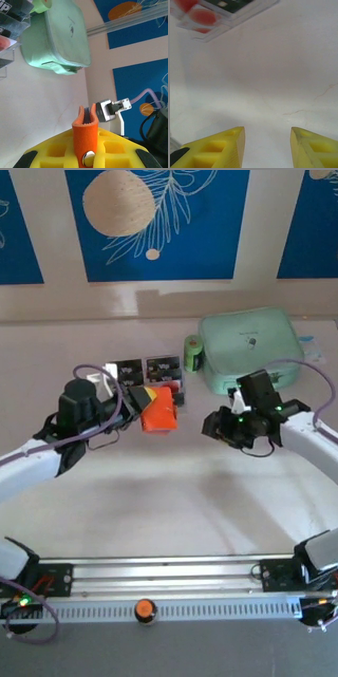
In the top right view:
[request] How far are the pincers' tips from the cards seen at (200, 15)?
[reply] About 22.9 cm from the cards seen at (200, 15).
